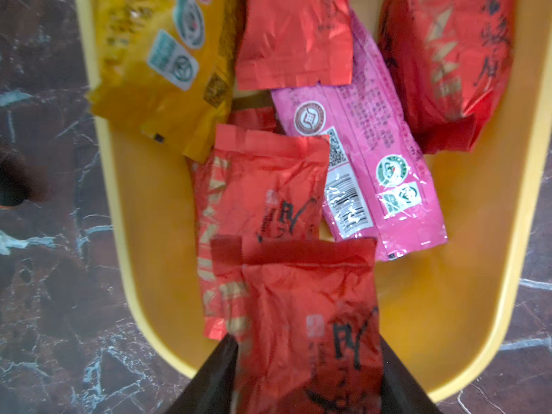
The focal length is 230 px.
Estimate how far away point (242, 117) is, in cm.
12.6
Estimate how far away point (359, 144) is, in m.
0.106
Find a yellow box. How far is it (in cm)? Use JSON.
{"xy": [447, 291], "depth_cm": 11.7}
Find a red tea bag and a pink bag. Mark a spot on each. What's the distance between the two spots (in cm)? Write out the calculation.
Red tea bag: pixel (295, 50), depth ≈ 10.4 cm
Pink bag: pixel (380, 196), depth ≈ 11.1 cm
Gap across the image ≈ 7.3 cm
Depth gap = 11.1 − 10.4 = 0.7 cm
Total distance = √(gap across the image² + depth gap²) = √(7.3² + 0.7²) = 7.3 cm
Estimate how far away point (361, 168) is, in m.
0.108
